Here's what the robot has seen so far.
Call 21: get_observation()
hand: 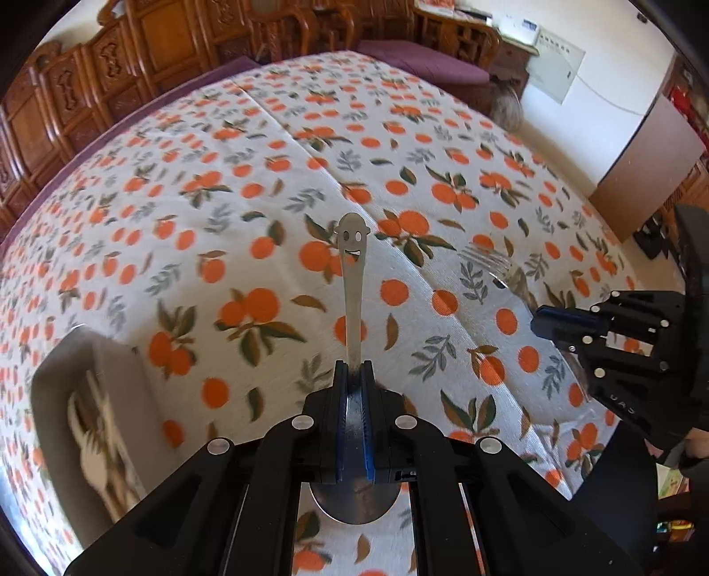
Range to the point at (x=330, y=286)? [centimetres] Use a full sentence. The distance from the camera to the point at (x=330, y=286) is 19.1 centimeters.
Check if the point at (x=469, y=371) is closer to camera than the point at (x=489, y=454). No.
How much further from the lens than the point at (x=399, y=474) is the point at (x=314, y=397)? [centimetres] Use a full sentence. The distance from the camera to the point at (x=314, y=397) exceeds that to the point at (x=399, y=474) by 3.2 centimeters.
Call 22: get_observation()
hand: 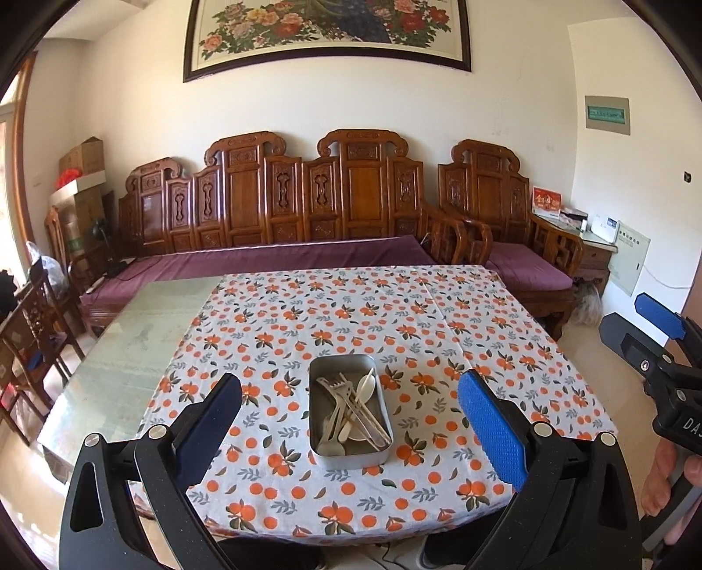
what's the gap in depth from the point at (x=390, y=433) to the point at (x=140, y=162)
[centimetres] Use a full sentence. Relative to the point at (x=390, y=433), the point at (x=140, y=162) is further back by 91.0 centimeters.
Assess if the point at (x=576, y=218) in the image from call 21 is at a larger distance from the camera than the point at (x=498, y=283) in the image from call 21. Yes.
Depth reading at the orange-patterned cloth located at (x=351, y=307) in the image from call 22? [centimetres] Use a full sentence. The camera is separated from the orange-patterned cloth located at (x=351, y=307) in the image from call 22 by 73.4 centimeters.
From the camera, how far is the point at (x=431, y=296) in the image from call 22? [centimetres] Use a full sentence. The z-distance from the camera to the point at (x=431, y=296) in the image from call 22 is 78.2 centimeters.
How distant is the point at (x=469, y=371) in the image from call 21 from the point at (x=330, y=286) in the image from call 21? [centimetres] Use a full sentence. The actual distance between the point at (x=330, y=286) in the image from call 21 and the point at (x=469, y=371) in the image from call 21 is close to 11.4 centimeters.
